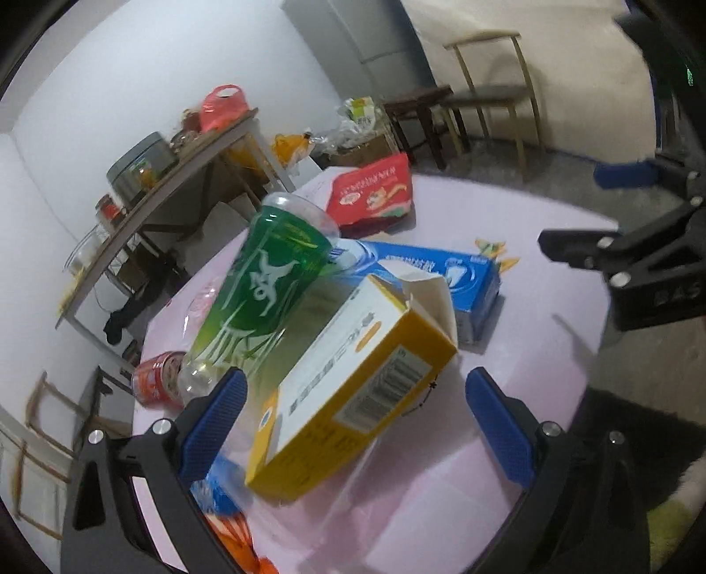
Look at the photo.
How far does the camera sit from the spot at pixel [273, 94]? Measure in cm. 167.7 cm
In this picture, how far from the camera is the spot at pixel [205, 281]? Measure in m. 0.475 m
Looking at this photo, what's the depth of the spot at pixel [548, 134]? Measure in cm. 100.0 cm
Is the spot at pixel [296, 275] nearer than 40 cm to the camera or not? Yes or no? yes
